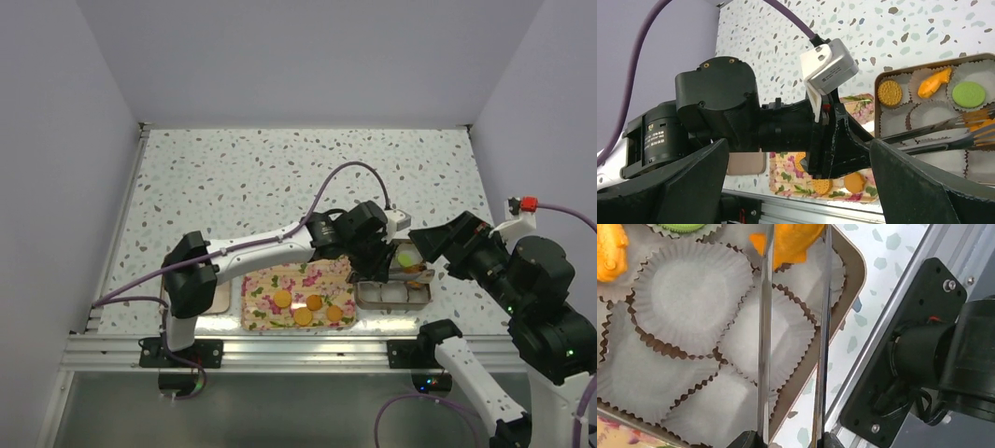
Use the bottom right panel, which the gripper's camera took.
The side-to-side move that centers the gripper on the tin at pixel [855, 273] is 4.7 cm right.
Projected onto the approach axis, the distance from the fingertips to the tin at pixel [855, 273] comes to 15.7 cm.
